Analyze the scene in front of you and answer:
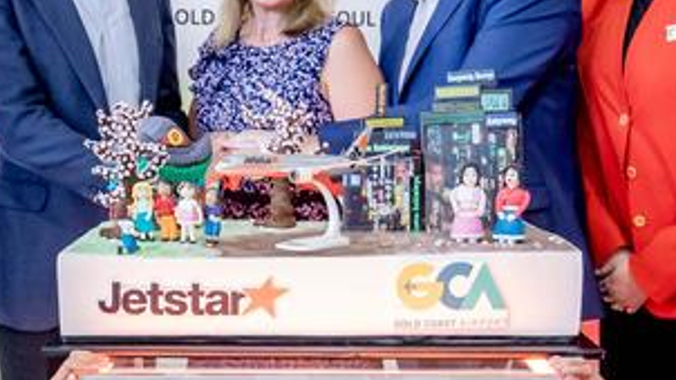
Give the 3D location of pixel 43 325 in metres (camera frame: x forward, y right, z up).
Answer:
(2.03, -0.60, -0.27)

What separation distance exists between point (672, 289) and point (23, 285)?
4.16 ft

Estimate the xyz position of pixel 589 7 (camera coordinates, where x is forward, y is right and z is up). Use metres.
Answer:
(2.08, 0.52, 0.38)

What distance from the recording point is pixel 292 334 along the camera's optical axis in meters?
1.29

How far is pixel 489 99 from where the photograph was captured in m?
1.45

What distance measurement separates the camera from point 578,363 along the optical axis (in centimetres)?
127

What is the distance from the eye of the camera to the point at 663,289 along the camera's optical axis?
1914 millimetres

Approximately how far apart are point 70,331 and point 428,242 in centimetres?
49

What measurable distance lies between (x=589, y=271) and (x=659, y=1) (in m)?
0.54

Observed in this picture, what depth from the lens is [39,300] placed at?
6.64ft

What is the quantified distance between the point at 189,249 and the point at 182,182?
23 centimetres

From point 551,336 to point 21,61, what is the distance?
1.18 m

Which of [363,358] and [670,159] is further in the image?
[670,159]

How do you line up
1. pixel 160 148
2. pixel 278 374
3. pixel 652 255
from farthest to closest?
pixel 652 255 → pixel 160 148 → pixel 278 374

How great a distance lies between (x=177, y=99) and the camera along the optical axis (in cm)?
225

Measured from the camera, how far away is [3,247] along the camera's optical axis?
79.8 inches

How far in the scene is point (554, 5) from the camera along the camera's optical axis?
1.85 m

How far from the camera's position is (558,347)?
1.28m

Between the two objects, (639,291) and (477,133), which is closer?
(477,133)

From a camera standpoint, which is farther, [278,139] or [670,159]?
[670,159]

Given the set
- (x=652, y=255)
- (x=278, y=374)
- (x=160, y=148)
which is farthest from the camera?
(x=652, y=255)

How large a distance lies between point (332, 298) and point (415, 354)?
13 centimetres

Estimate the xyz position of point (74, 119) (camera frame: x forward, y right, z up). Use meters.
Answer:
(1.99, -0.53, 0.14)
